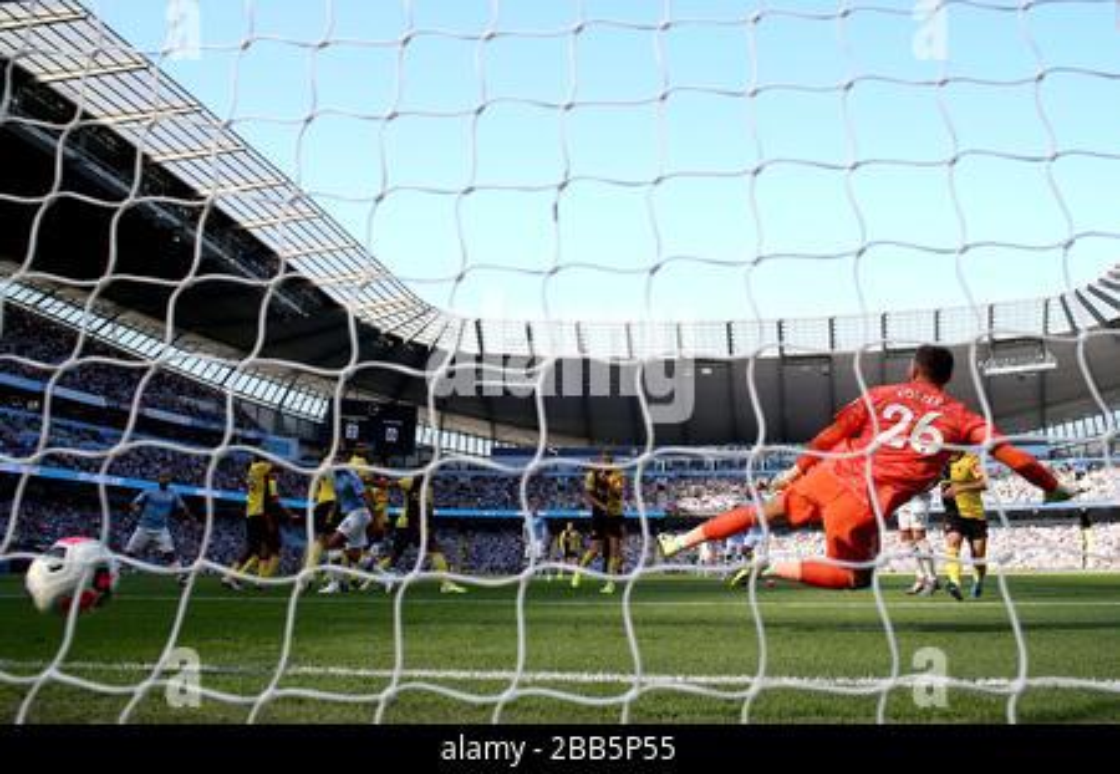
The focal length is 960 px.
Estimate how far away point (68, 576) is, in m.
3.423
